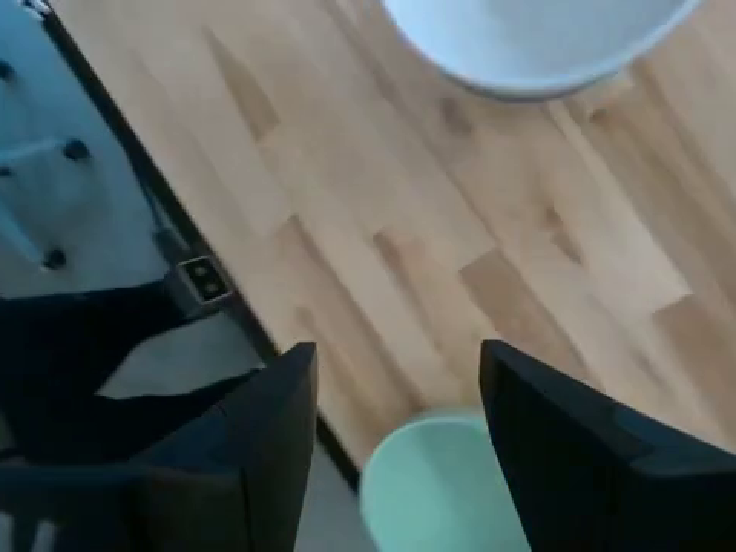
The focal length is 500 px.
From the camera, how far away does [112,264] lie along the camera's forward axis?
157.6 centimetres

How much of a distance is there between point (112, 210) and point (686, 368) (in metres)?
1.584

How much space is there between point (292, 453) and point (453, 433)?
1.209 ft

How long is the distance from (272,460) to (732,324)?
0.392 m

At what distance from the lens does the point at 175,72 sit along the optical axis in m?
0.456

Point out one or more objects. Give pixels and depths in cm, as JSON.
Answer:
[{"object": "green bowl", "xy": [440, 483], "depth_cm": 43.9}]

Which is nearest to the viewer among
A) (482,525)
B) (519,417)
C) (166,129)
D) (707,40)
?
(519,417)

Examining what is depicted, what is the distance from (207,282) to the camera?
0.450 meters

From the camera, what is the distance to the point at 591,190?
0.365 meters

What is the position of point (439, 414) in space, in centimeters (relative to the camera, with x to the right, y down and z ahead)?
(5.4, 10.6, 38.2)

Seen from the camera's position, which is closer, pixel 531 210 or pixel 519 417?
pixel 519 417

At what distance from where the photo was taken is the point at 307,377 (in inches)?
3.58

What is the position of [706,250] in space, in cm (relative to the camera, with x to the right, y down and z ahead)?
(23.5, -1.8, 34.9)

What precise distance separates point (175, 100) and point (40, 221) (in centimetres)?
149.7

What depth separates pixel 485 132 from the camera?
0.380m

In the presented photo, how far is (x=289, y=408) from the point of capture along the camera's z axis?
78mm

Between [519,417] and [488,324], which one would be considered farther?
[488,324]

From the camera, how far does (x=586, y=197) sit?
14.45 inches
